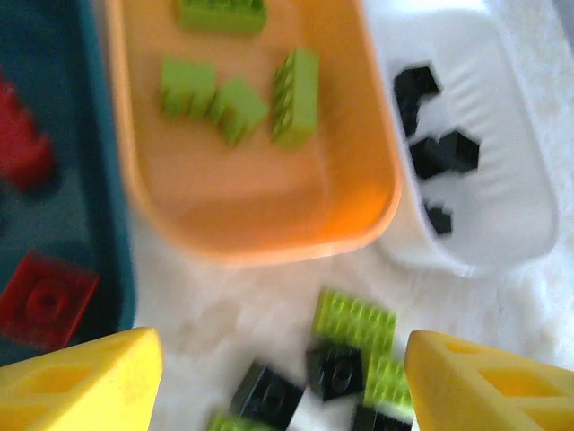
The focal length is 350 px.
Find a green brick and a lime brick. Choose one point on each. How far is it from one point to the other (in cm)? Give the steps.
Green brick: pixel (298, 75), depth ≈ 25.0 cm
Lime brick: pixel (216, 15), depth ≈ 24.7 cm
Difference in the image plane ≈ 7.1 cm
Depth difference = 25.0 − 24.7 = 0.3 cm
Straight-line distance = √(difference in the image plane² + depth difference²) = √(7.1² + 0.3²) = 7.1 cm
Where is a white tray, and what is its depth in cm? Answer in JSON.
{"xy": [503, 204], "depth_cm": 32.5}
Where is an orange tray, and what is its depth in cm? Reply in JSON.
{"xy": [257, 202], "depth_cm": 25.0}
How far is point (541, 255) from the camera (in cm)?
26.5
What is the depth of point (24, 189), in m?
0.190
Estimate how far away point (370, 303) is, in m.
0.272
